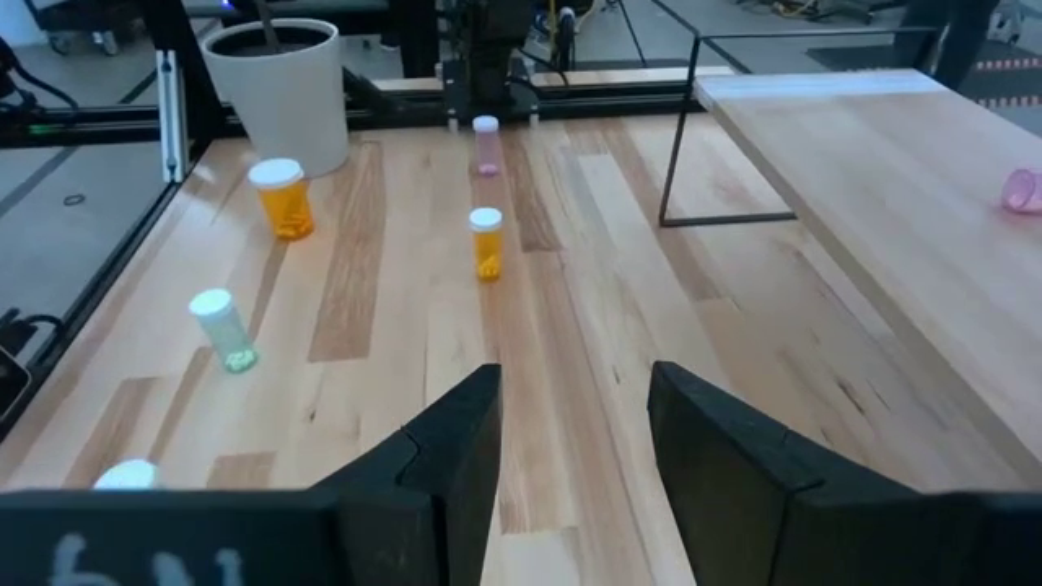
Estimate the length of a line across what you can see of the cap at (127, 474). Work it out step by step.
Physical span ≈ 2.6 cm
Opposite edges: (103, 474), (157, 474)
Span in the image = 157 − 103 = 54 px
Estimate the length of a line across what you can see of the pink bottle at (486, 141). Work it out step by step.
Physical span ≈ 6.7 cm
Opposite edges: (484, 115), (490, 175)
Span in the image = √((490 − 484)² + (175 − 115)²) = 60 px
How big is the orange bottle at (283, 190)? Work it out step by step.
Physical span ≈ 7.4 cm
Opposite edges: (269, 160), (304, 235)
Span in the image = √((304 − 269)² + (235 − 160)²) = 83 px
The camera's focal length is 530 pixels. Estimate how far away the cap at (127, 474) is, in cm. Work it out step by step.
Distance = focal length × physical span ÷ span in the image = 530 × 2.6 ÷ 54 = 25.5 cm
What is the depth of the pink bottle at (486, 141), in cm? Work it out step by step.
Distance = focal length × physical span ÷ span in the image = 530 × 6.7 ÷ 60 = 59.2 cm
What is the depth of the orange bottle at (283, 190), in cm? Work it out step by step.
Distance = focal length × physical span ÷ span in the image = 530 × 7.4 ÷ 83 = 47.3 cm
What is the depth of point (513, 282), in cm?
46.5
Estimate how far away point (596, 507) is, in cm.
31.2
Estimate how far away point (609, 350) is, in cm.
40.6
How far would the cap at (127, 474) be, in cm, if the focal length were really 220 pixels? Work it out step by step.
Distance = focal length × physical span ÷ span in the image = 220 × 2.6 ÷ 54 = 10.6 cm
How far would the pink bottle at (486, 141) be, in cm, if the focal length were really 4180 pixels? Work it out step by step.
Distance = focal length × physical span ÷ span in the image = 4180 × 6.7 ÷ 60 = 466.8 cm
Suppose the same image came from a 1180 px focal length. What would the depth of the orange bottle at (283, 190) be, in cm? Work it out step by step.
Distance = focal length × physical span ÷ span in the image = 1180 × 7.4 ÷ 83 = 105.2 cm
